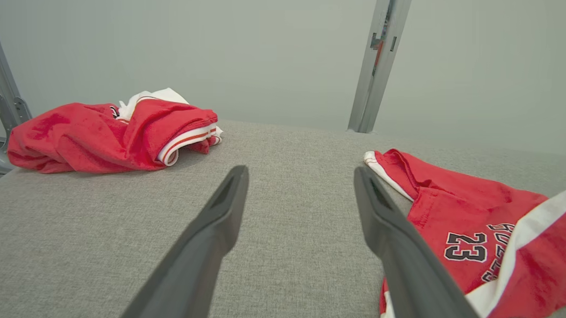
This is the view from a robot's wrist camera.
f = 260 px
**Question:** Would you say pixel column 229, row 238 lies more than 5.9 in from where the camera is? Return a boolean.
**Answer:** False

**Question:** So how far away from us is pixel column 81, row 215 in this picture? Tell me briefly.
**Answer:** 9.6 in from the camera.

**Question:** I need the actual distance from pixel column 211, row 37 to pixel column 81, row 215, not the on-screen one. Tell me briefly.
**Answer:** Just about 21.3 in.

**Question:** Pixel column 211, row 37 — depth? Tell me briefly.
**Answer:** Roughly 25.7 in from the viewpoint.

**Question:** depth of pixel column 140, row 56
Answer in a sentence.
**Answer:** Pixel column 140, row 56 sits about 27.1 in away.

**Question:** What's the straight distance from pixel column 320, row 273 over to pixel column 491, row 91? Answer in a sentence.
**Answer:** My estimate is 30.0 in.

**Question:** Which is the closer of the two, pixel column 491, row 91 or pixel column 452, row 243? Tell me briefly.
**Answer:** Going with pixel column 452, row 243.

